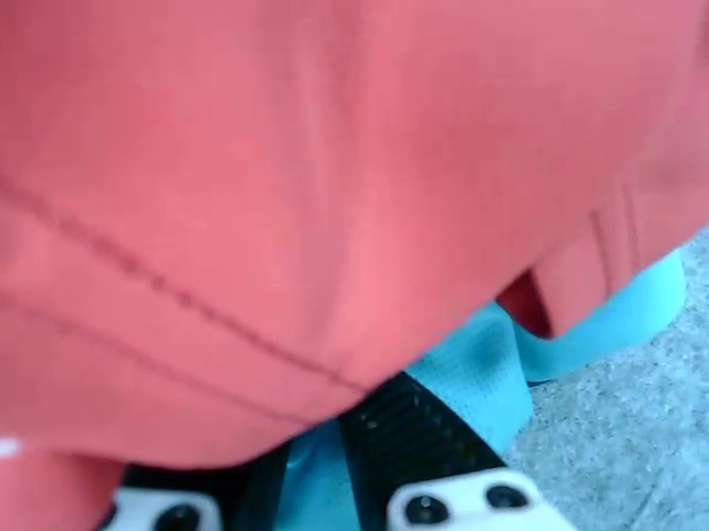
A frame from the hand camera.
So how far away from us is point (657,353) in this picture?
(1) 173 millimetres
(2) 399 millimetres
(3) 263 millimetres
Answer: (1)
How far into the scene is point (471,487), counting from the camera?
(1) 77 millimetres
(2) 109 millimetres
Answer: (1)
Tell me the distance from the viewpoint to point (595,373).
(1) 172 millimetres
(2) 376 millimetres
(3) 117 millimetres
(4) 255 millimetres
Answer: (1)
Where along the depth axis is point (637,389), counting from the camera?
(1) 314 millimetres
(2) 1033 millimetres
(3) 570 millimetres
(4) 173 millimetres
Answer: (4)
